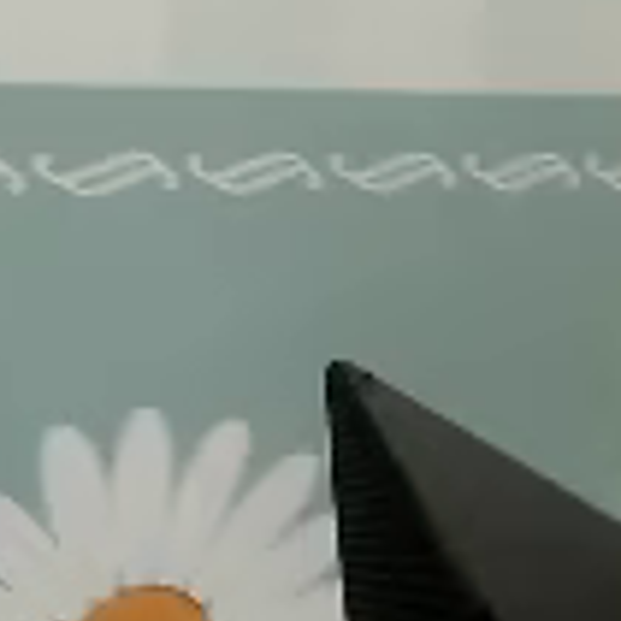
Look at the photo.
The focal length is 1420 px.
Q: Estimate how far from the lens point (588, 209) is. Tell me briefly.
A: Point (588, 209) is at a depth of 14.2 inches.
Q: Estimate how far from the lens point (186, 2) is. Tell me briefly.
A: Point (186, 2) is at a depth of 11.8 inches.
Q: Estimate how far from the lens point (38, 405) is. Tell me briefly.
A: Point (38, 405) is at a depth of 12.1 inches.
Q: Estimate how far from the lens point (162, 517) is. Tell me briefly.
A: Point (162, 517) is at a depth of 12.8 inches.
Q: Estimate how far from the lens point (523, 446) is. Tell me briefly.
A: Point (523, 446) is at a depth of 14.5 inches.
Q: Estimate how far from the lens point (416, 328) is. Tell me briefly.
A: Point (416, 328) is at a depth of 13.6 inches.
Q: Please report the distance between the lens and point (529, 351). Tell me briefly.
A: From where the picture was taken, point (529, 351) is about 14.3 inches away.
